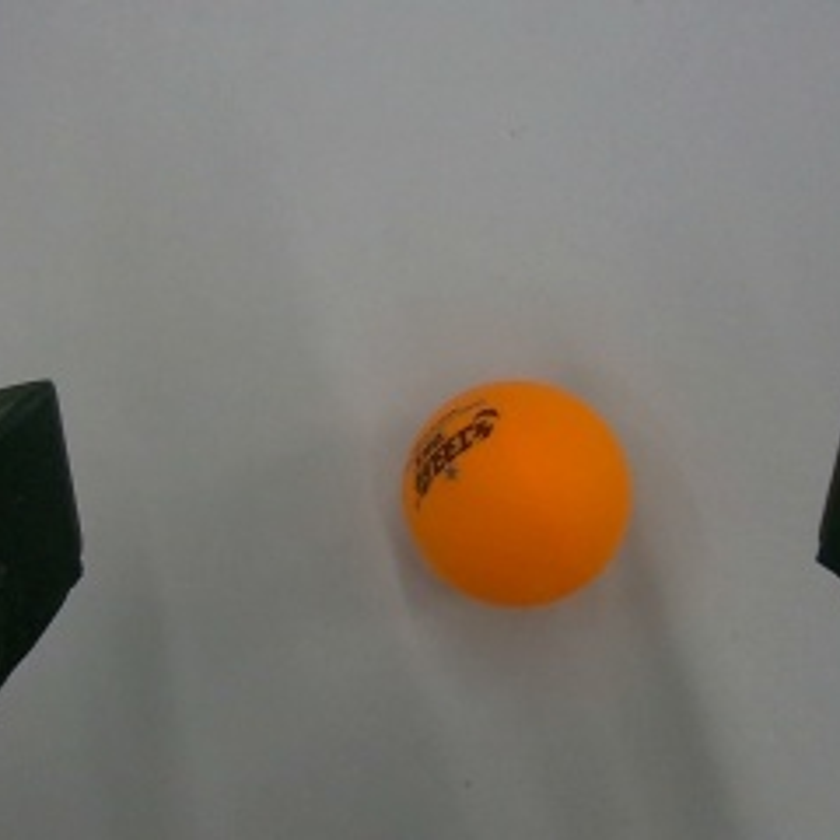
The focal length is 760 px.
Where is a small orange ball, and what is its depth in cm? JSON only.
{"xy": [519, 491], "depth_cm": 12.1}
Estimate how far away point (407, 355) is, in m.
0.16
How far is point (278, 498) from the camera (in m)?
0.16
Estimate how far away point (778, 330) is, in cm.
15.9
